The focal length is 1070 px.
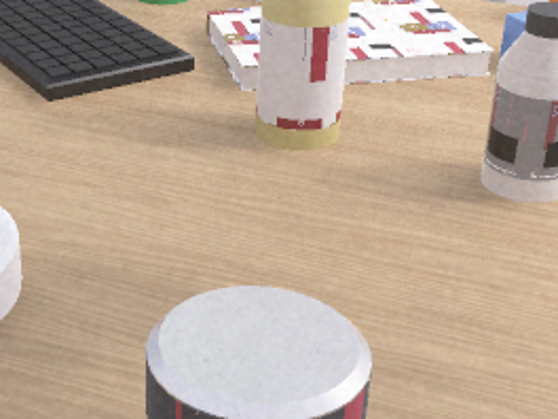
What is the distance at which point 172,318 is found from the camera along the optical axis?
14.32 inches

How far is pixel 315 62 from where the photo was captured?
714 mm

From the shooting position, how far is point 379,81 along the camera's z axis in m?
0.86

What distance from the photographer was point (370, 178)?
27.99 inches

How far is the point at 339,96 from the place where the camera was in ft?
2.43

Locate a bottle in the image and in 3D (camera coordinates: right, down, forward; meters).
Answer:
(303, 43), at (0.015, -0.108, 0.707)
